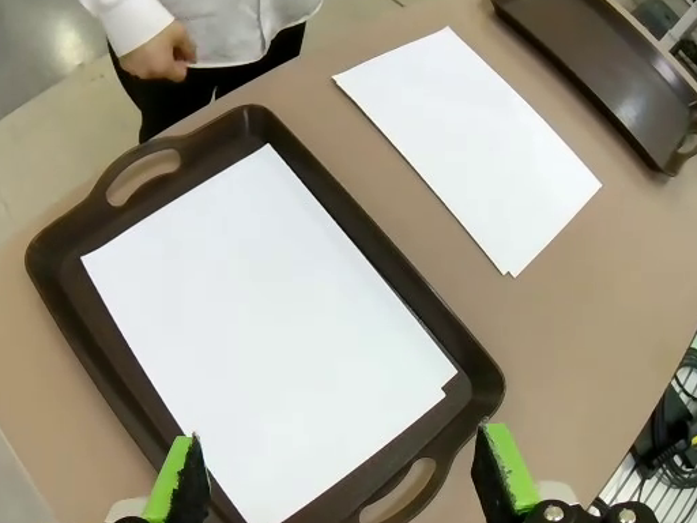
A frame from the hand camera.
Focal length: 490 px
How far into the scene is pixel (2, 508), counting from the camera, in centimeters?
about 92.7 centimeters
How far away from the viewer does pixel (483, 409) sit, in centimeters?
about 43.3 centimeters
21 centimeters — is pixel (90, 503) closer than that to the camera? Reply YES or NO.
NO
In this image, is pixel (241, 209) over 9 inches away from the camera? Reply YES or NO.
YES
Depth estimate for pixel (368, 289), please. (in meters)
about 0.463 meters
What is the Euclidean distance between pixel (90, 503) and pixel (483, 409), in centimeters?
about 36.6 centimeters
